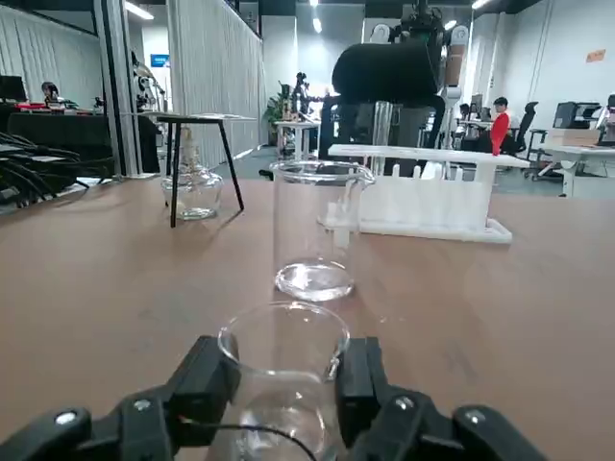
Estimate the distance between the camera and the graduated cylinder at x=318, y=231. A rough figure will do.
around 275 mm

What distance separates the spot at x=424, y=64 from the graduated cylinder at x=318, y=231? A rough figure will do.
around 1281 mm

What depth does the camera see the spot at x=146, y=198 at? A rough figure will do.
around 589 mm

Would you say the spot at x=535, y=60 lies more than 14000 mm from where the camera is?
no

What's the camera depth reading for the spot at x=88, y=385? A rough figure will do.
around 194 mm

